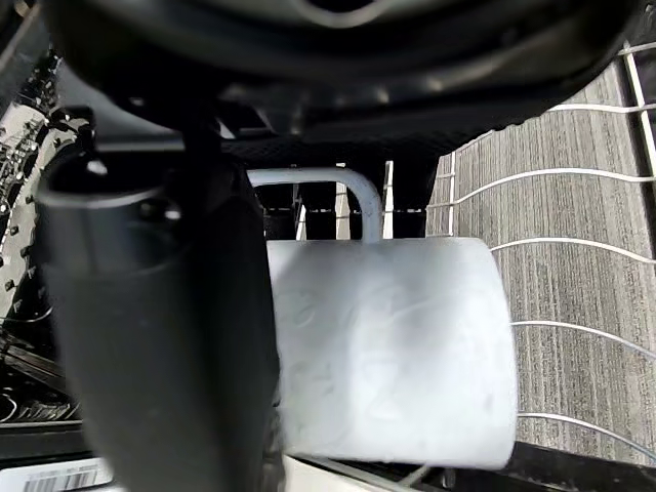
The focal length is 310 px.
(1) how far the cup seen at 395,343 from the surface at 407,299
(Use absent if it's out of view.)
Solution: 0.012 m.
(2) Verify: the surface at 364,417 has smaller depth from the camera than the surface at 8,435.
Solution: Yes.
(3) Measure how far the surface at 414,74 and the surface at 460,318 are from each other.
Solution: 0.061 m.
